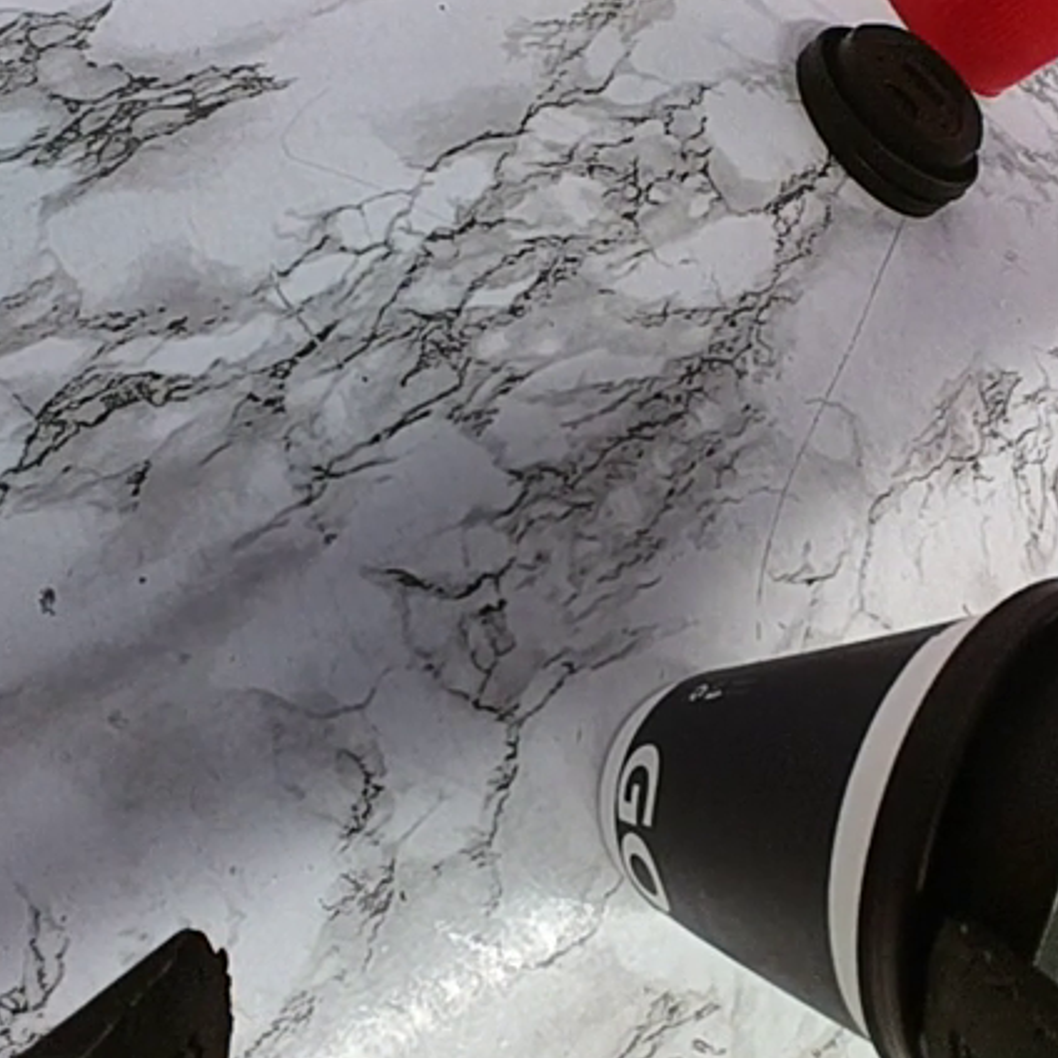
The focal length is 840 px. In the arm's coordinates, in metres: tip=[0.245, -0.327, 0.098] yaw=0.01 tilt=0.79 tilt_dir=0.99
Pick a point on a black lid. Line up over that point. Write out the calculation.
Black lid: at (897, 118)
Going straight down, the gripper lands at: (375, 868)
Gap right in the picture: about 0.178 m
Gap up in the picture: about 0.247 m
Picture right, in the arm's axes = (cos(yaw), sin(yaw)) = (cos(0.01), sin(0.01)) = (1.000, 0.010)
Picture up, in the arm's axes = (-sin(yaw), cos(yaw)) = (-0.010, 1.000)
Move = gap right * picture right + gap up * picture up = 0.178 * (1.000, 0.010) + 0.247 * (-0.010, 1.000) = (0.176, 0.249) m
New position = tip + move = (0.245, -0.327) + (0.176, 0.249) = (0.421, -0.078) m
Distance to move = sqrt(0.176^2 + 0.249^2) = 0.305 m
Lined up already (within 0.02 m)? 0.305 >= 0.02, so no
